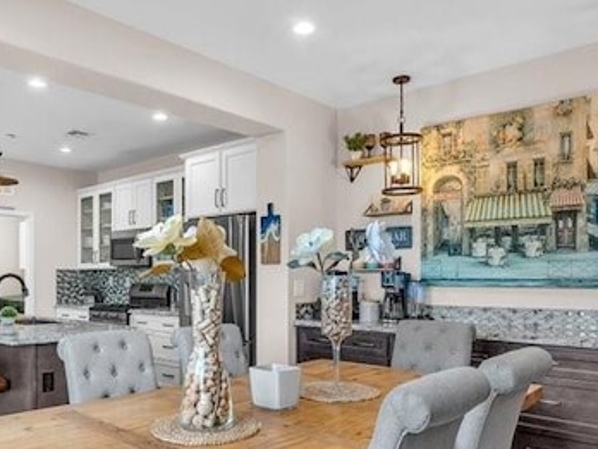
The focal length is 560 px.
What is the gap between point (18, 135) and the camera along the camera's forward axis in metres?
5.41

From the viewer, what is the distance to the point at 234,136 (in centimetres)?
578

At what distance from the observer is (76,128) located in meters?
5.25

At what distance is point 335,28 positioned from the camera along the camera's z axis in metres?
3.43

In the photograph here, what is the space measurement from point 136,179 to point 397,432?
5.54 metres

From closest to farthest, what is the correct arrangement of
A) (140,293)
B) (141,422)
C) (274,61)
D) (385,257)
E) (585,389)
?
1. (141,422)
2. (385,257)
3. (585,389)
4. (274,61)
5. (140,293)

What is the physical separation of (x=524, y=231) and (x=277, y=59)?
6.52 ft

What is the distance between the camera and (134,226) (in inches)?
245

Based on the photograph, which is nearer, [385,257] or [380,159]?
[385,257]

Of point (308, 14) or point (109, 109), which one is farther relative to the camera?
point (109, 109)

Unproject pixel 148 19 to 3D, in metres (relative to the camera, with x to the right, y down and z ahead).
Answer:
(-0.85, -1.12, 3.15)

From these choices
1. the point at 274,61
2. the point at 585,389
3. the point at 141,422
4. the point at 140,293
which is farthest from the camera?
the point at 140,293

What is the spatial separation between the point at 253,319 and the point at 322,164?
1.38m

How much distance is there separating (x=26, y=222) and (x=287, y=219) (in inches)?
162

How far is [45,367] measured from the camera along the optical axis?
3.18m

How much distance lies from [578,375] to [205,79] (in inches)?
111

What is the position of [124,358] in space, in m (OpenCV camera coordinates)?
(-0.79, 0.61, 2.39)

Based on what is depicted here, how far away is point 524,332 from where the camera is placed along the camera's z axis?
11.9 ft

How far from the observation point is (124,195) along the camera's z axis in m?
6.38

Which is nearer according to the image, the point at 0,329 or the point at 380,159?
the point at 0,329

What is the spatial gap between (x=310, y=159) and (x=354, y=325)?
140 cm

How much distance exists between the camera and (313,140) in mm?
4612

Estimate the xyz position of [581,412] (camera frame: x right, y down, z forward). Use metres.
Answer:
(1.53, 1.04, 3.16)
